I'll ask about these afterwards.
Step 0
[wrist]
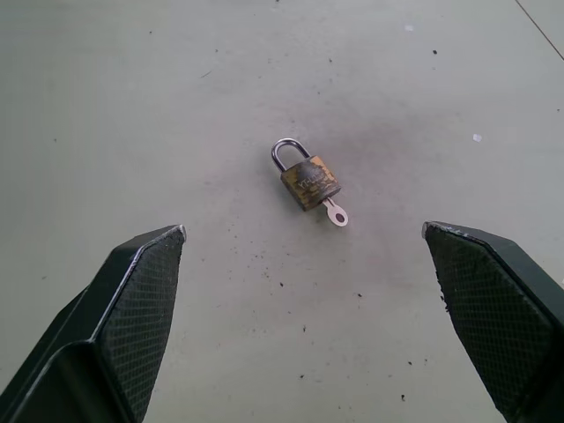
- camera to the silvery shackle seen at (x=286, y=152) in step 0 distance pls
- 7.7 inches.
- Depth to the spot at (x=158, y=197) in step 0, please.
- 7.1 inches.
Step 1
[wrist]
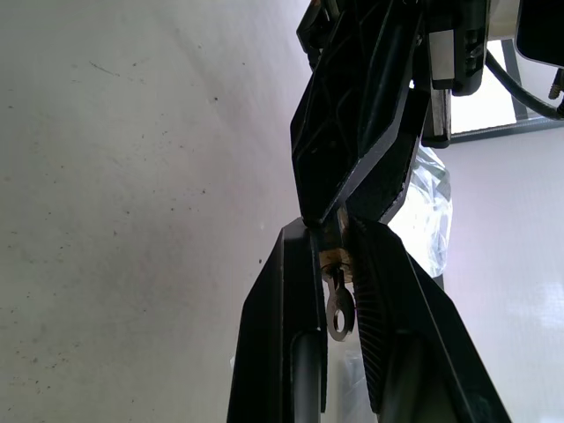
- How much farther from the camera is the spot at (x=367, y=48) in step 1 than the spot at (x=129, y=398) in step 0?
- 0.9 inches.
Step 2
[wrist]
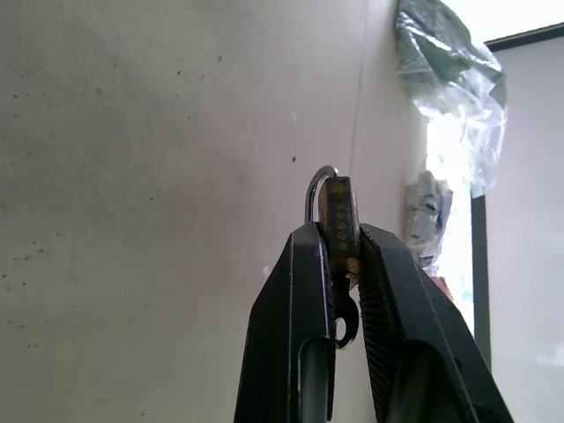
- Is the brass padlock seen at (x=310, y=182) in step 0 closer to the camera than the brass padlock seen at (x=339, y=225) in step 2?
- No.
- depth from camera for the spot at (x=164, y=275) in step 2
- 5.1 inches.
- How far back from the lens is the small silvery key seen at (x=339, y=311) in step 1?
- 3.4 inches.
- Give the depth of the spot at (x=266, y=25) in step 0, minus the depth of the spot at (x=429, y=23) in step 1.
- 5.3 inches.
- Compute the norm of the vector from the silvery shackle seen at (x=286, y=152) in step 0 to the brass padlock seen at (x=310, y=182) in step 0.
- 1.1 inches.
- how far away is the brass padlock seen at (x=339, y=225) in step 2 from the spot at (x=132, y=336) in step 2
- 3.2 inches.
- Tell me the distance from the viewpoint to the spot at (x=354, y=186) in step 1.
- 3.4 inches.
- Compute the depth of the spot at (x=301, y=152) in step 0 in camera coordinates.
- 7.6 inches.
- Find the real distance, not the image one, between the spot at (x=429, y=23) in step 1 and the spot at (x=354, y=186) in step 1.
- 2.1 inches.
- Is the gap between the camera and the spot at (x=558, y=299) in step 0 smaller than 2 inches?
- No.
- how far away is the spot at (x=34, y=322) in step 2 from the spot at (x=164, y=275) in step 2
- 1.8 inches.
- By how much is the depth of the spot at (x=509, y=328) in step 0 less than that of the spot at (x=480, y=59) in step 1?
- 1.3 inches.
